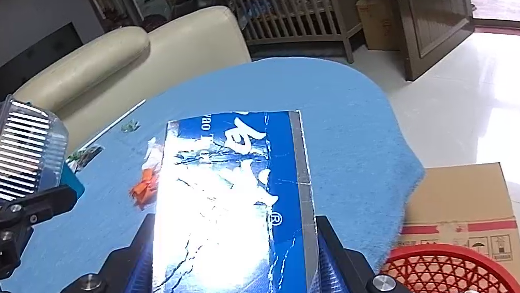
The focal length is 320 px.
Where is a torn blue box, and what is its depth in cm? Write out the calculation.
Position in the image: (235, 217)
Edges: (154, 230), (315, 223)
Span in pixels = sqrt((315 - 154)^2 + (230 - 223)^2) = 161 px
Real span ≈ 5.5 cm
Depth = focal length * real span / span in pixels = 320 * 5.5 / 161 = 10.9 cm
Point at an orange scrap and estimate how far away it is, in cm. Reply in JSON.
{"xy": [145, 188], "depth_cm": 48.4}
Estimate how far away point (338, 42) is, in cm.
212.8
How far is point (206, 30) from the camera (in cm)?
112.2
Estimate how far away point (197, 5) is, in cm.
371.0
